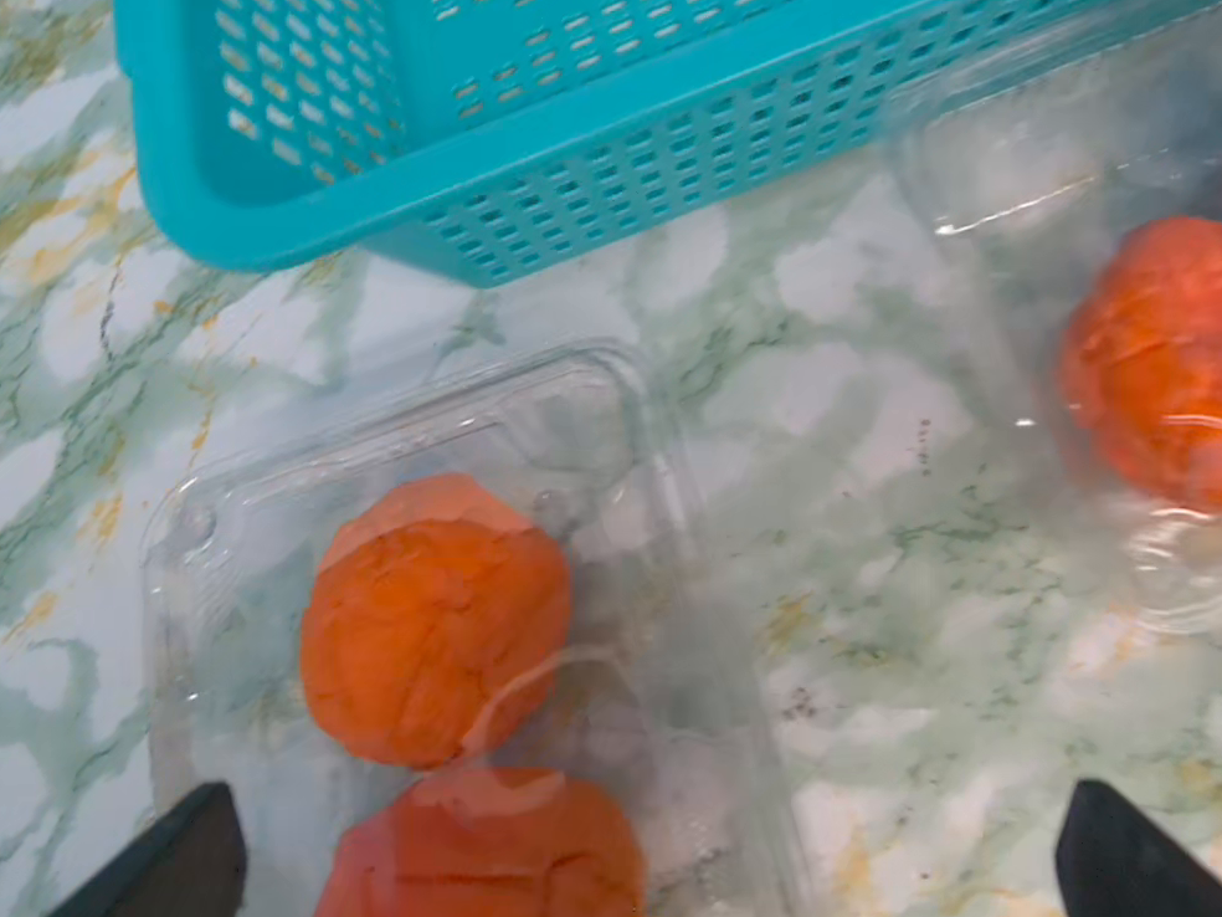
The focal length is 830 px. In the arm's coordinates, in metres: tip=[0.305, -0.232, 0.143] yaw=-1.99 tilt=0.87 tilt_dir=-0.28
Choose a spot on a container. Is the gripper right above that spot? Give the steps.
Container: at (653, 722)
Spot straight below the gripper: (718, 762)
Offset right in the picture ≈ -0.016 m
Offset up in the picture ≈ 0.009 m
Picture right, in the arm's axes = (cos(yaw), sin(yaw)) = (cos(-1.99), sin(-1.99)) = (-0.407, -0.913)
Picture up, in the arm's axes = (-sin(yaw), cos(yaw)) = (0.913, -0.407)
Move = offset right · picture right + offset up · picture up = -0.016 · (-0.407, -0.913) + 0.009 · (0.913, -0.407) = (0.015, 0.011) m
New position = tip + move = (0.305, -0.232) + (0.015, 0.011) = (0.320, -0.221) m
Distance to move = √(0.015² + 0.011²) = 0.019 m
Lined up (within 0.02 m)? 0.019 < 0.02, so yes
